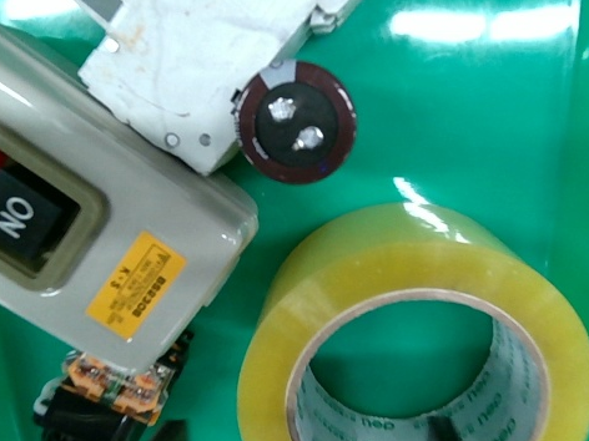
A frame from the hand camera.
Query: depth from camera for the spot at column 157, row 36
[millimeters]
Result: 133 millimeters.
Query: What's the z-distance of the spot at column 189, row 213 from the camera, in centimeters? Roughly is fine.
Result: 13 centimeters.
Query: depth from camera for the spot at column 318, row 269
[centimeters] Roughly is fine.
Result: 13 centimeters.
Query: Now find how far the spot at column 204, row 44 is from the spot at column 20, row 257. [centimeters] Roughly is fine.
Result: 7 centimeters.
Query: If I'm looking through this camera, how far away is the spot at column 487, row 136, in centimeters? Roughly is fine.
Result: 17 centimeters.
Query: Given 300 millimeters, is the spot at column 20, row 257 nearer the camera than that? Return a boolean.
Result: True
